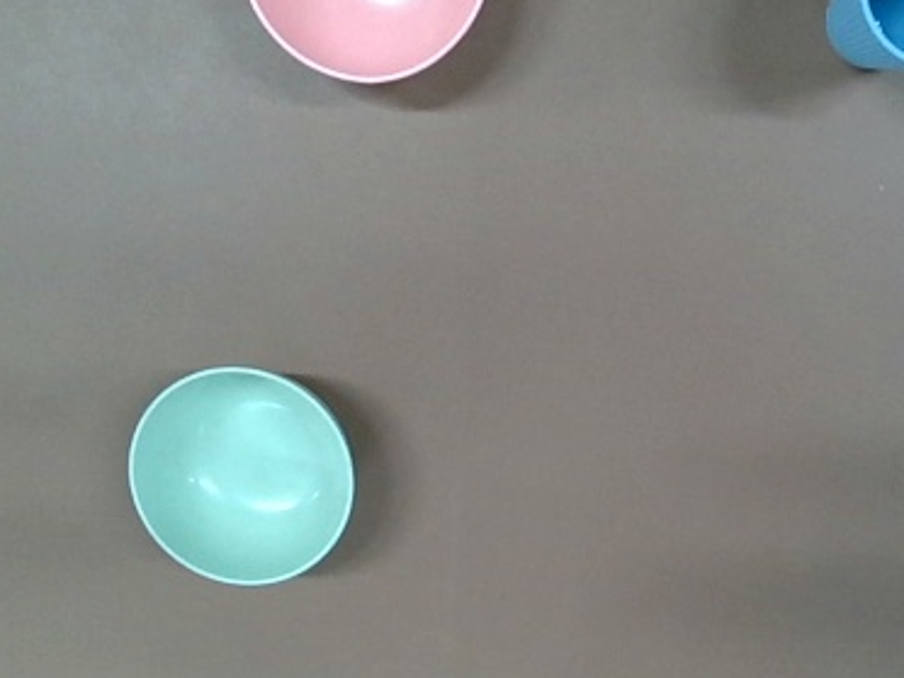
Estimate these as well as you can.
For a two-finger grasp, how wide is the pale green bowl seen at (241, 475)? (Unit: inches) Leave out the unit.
5.3
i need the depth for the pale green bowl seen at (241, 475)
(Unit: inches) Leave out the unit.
24.0
